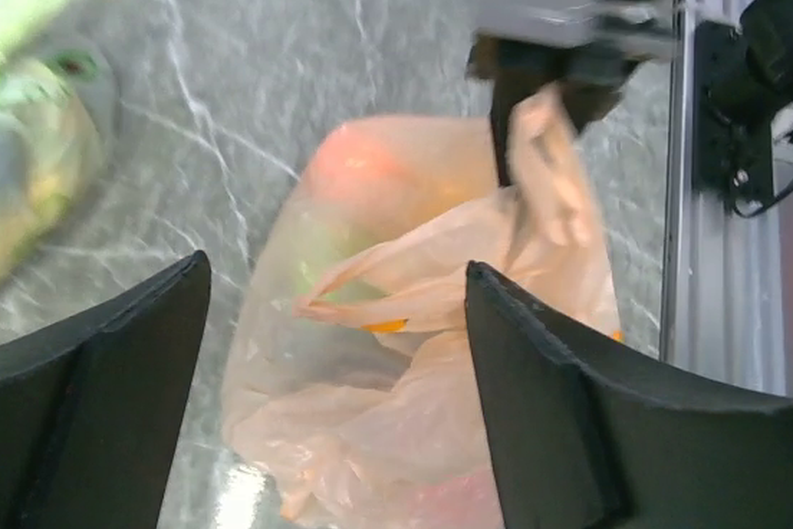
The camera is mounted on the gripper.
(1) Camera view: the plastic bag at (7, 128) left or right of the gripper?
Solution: left
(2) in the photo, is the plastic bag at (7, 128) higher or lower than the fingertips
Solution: higher
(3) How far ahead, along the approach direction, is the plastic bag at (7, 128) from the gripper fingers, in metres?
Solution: 0.185 metres
